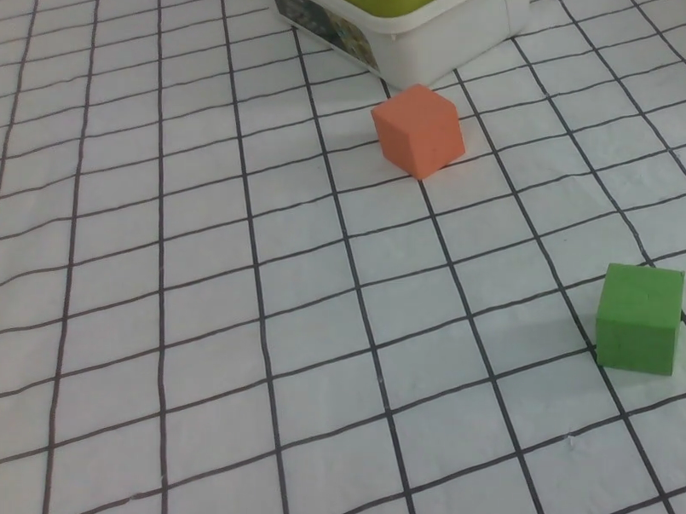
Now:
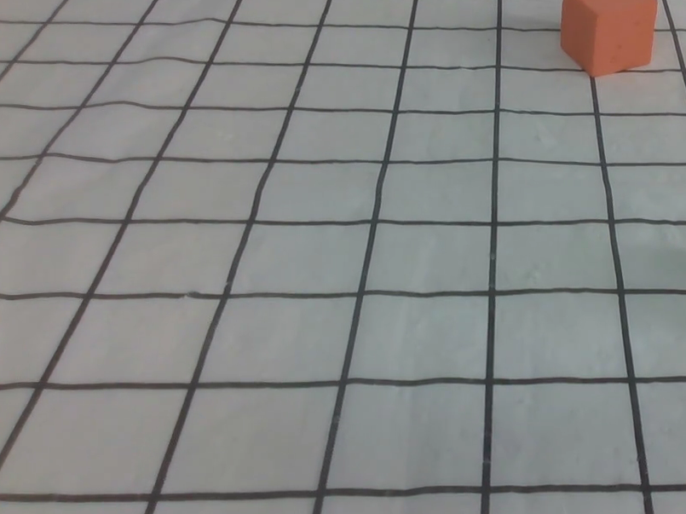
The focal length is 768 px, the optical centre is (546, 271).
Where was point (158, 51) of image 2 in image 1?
[18, 267]
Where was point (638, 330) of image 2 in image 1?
[514, 407]
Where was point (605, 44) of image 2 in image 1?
[422, 153]
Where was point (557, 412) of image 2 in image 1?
[468, 500]
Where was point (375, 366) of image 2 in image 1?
[310, 510]
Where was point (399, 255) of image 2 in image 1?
[300, 403]
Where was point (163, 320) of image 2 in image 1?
out of view
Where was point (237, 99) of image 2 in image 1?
[108, 295]
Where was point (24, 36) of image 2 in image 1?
out of view
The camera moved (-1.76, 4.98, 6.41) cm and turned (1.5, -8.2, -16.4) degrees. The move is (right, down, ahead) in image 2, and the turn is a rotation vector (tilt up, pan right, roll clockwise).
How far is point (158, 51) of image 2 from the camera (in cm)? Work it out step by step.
Same point in image 1: (18, 267)
Lens distortion: small
Without the rotation = (18, 267) rotated by (-1.5, 8.2, 16.4) degrees = (183, 164)
Parallax in y = 164 − 51 = 113 px
Pixels from centre = 164 − 271 = -107 px
Depth = (focal length × move down − pixels from centre × move ahead) / parallax = (768 × 4.98 − (-107) × 6.41) / 113 = (3824.64 − (-685.87)) / 113 = 4510.51 / 113 = 39.9 cm
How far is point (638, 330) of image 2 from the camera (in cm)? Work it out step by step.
Same point in image 1: (514, 407)
Lens distortion: small
Without the rotation = (514, 407) rotated by (-1.5, 8.2, 16.4) degrees = (582, 429)
Parallax in y = 429 − 330 = 99 px
Pixels from centre = 429 − 271 = 158 px
Depth = (focal length × move down − pixels from centre × move ahead) / parallax = (768 × 4.98 − 158 × 6.41) / 99 = (3824.64 − 1012.78) / 99 = 2811.86 / 99 = 28.4 cm
